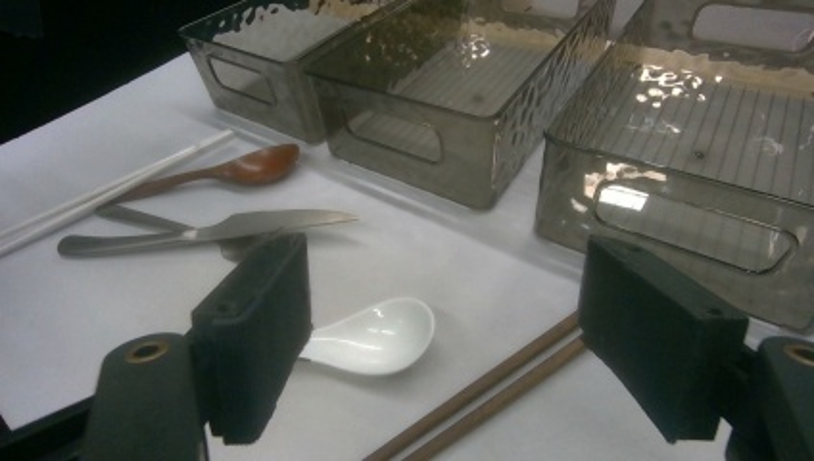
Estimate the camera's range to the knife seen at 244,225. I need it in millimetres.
About 291mm.
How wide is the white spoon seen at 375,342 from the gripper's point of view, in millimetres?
About 35mm.
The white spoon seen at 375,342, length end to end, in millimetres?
About 64mm.
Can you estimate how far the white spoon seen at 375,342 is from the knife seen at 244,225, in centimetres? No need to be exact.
About 13cm.
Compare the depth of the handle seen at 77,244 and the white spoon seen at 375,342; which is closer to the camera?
The white spoon.
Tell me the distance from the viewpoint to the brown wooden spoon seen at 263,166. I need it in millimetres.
About 329mm.
